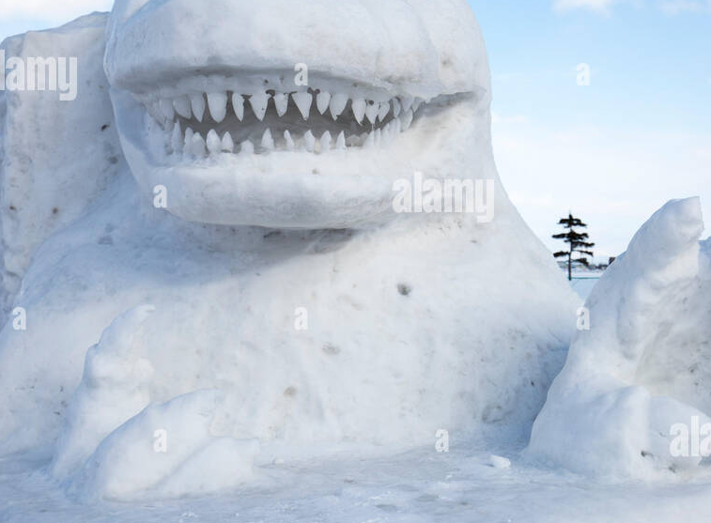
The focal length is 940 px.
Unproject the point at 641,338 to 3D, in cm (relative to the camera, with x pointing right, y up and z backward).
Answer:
(69, -19, -223)

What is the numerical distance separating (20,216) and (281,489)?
59.9 inches

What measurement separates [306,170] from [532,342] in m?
0.84

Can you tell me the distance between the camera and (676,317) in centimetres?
227

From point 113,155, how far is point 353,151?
104 cm

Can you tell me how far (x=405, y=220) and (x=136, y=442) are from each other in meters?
1.03

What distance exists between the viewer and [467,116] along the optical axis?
2814 millimetres

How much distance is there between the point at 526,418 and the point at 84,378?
3.78 feet

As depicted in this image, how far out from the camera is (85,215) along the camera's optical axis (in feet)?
10.2

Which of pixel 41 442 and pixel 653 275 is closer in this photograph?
pixel 653 275

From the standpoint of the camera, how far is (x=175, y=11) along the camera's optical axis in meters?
2.24

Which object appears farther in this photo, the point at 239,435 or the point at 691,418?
the point at 239,435

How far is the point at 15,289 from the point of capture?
313 cm

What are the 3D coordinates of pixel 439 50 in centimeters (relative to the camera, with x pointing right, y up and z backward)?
(23, 59, -260)

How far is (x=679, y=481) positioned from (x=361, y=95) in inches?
47.4

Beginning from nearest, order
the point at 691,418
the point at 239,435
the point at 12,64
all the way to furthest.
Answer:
the point at 691,418 → the point at 239,435 → the point at 12,64

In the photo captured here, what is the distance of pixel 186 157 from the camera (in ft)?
8.02

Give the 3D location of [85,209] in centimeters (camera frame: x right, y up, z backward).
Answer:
(-87, 17, -315)

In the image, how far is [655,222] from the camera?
2.15 m

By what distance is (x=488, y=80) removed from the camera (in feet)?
9.36

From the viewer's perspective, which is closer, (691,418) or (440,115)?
(691,418)

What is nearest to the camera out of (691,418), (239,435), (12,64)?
(691,418)

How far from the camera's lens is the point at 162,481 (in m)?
2.06
